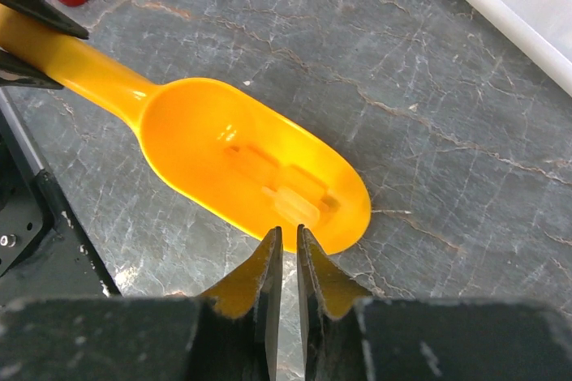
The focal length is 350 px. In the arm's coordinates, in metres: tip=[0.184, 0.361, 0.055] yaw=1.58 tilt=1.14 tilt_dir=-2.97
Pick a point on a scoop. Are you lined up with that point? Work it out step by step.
Scoop: pixel (226, 150)
Spot straight below the gripper: (319, 244)
Error right in the image ~ -0.043 m
Error up in the image ~ 0.049 m
Image right, in the arm's axes = (cos(yaw), sin(yaw)) = (cos(1.58), sin(1.58)) = (-0.009, 1.000)
Image up, in the arm's axes = (-sin(yaw), cos(yaw)) = (-1.000, -0.009)
Move = error right * image right + error up * image up = -0.043 * (-0.009, 1.000) + 0.049 * (-1.000, -0.009) = (-0.049, -0.043) m
Goal = tip + move = (0.184, 0.361) + (-0.049, -0.043) = (0.135, 0.318) m
Distance to move = sqrt((-0.049)**2 + (-0.043)**2) = 0.065 m
Lined up (within 0.02 m)? 0.065 >= 0.02, so no
